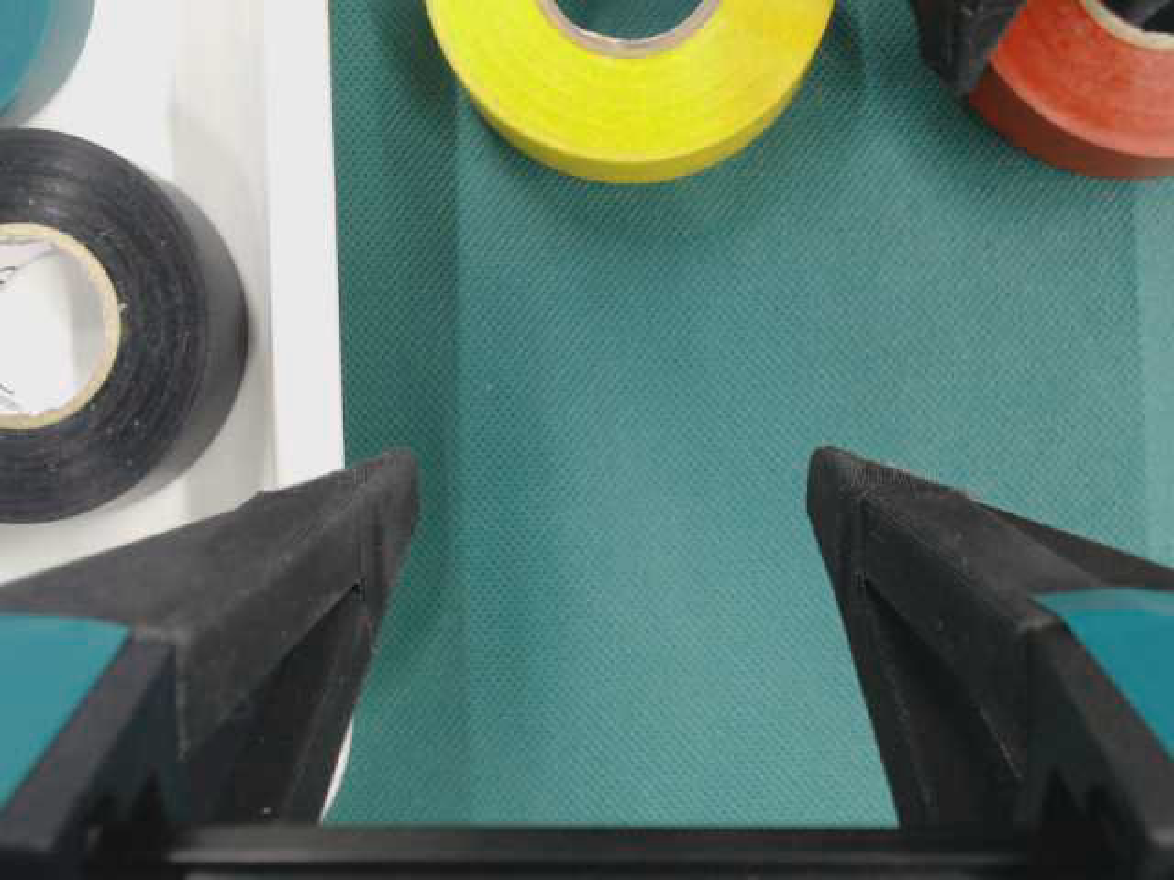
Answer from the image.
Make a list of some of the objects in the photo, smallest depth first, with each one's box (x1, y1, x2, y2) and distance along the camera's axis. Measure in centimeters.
1. red tape roll: [970, 0, 1174, 178], 20.1 cm
2. black tape roll: [0, 130, 248, 522], 20.1 cm
3. yellow tape roll: [427, 0, 835, 183], 20.5 cm
4. white tray: [0, 0, 343, 583], 22.1 cm

